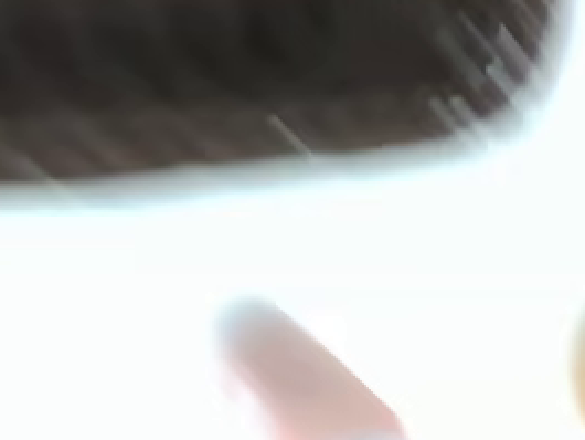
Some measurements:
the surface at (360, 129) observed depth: 30.2 cm.
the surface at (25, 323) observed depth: 34.7 cm.
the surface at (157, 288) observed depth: 35.6 cm.
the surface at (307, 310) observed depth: 36.7 cm.
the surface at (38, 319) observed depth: 34.8 cm.
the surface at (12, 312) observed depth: 34.6 cm.
